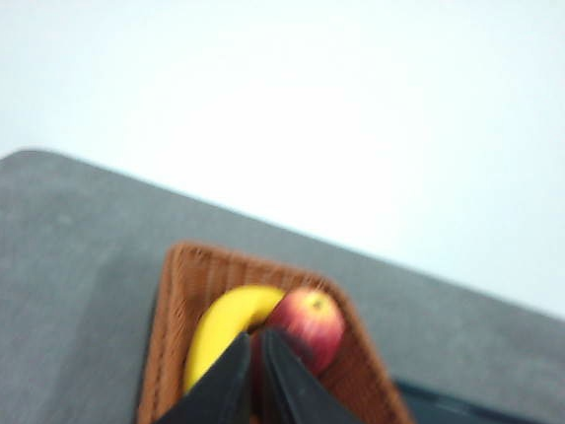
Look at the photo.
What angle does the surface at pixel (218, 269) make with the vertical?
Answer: 10 degrees.
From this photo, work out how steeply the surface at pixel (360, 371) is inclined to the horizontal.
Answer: 73 degrees.
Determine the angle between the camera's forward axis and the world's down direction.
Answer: 73 degrees.
